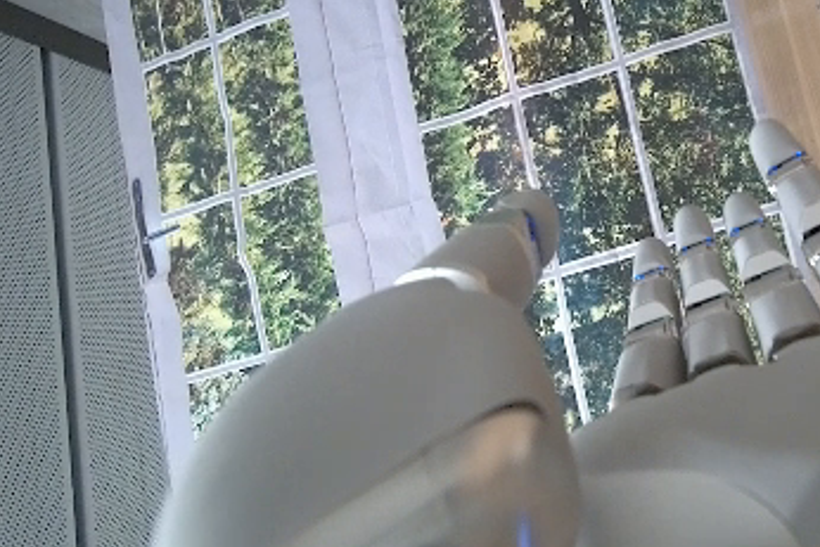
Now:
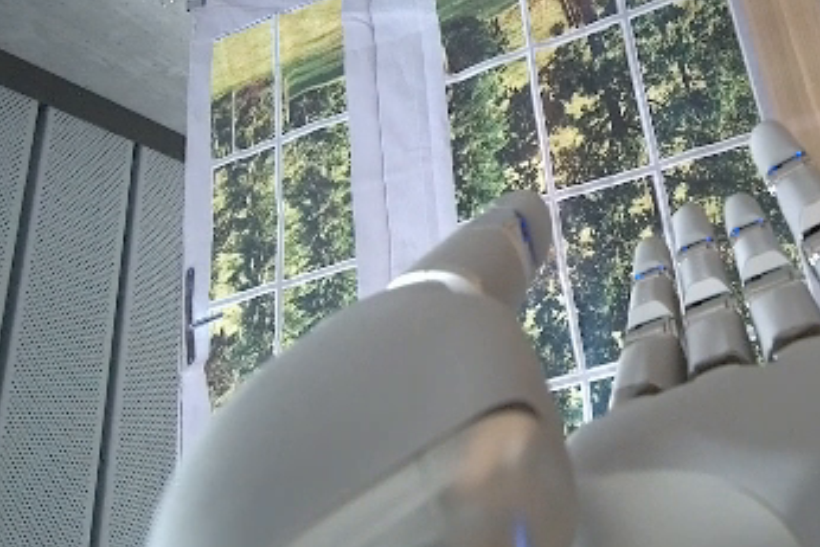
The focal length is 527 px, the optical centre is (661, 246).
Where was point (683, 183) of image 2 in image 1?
[648, 79]
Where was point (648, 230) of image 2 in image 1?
[614, 129]
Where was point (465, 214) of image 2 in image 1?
[425, 116]
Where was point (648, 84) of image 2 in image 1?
out of view
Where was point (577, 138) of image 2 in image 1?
[537, 33]
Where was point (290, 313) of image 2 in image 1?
[251, 222]
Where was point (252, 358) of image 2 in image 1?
[217, 268]
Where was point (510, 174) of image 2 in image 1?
[470, 72]
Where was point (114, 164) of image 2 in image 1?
[23, 73]
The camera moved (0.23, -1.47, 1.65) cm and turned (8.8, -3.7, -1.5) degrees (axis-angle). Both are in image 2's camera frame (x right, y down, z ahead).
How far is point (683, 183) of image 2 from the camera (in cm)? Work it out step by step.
Match in image 1: (648, 79)
Lens distortion: small, but non-square pixels can throw off triangulation
Estimated depth ≈ 59.9 cm
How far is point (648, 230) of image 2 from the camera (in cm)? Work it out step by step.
Match in image 1: (614, 129)
Lens distortion: small, but non-square pixels can throw off triangulation
Estimated depth ≈ 59.5 cm
